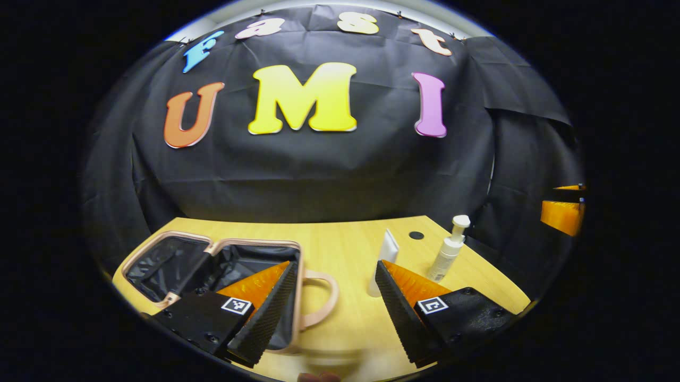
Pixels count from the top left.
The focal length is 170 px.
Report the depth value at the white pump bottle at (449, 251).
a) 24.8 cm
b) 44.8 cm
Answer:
a
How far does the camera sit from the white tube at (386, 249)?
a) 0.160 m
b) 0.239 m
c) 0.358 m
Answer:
b
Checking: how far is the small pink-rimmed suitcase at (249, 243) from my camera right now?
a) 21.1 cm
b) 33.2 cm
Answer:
b
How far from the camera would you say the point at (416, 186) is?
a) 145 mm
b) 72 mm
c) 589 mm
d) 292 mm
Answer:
c
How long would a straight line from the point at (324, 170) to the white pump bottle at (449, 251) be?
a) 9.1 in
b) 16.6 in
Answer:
b
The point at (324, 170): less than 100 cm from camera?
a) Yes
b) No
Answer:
a
